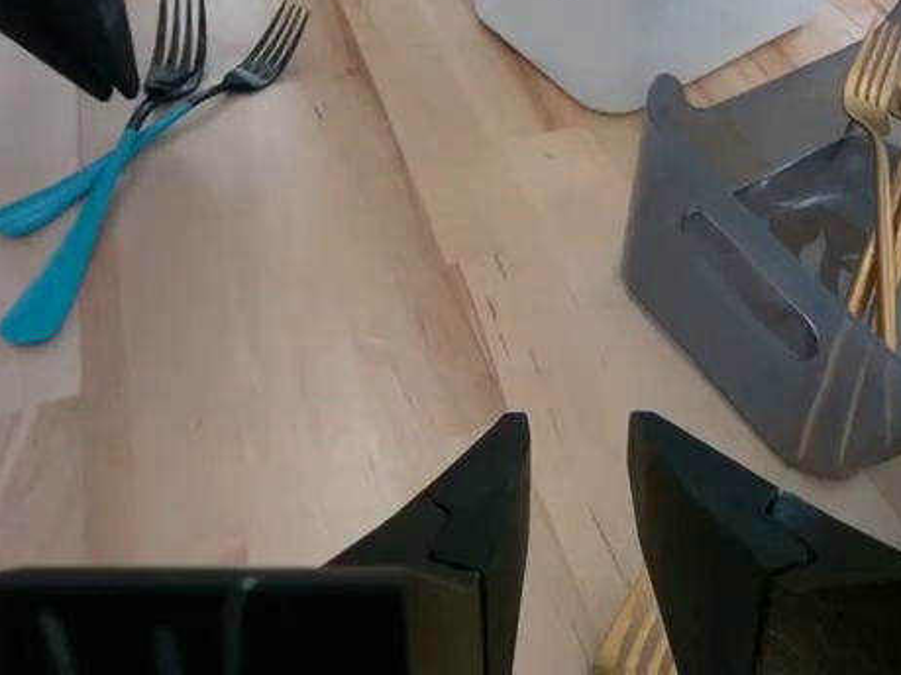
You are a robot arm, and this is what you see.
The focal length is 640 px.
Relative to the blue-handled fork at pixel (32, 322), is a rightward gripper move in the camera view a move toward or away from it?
Away from.
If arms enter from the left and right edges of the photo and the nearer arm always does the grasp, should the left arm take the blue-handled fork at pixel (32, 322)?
Yes.
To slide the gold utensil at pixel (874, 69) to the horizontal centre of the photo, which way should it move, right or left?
Left.
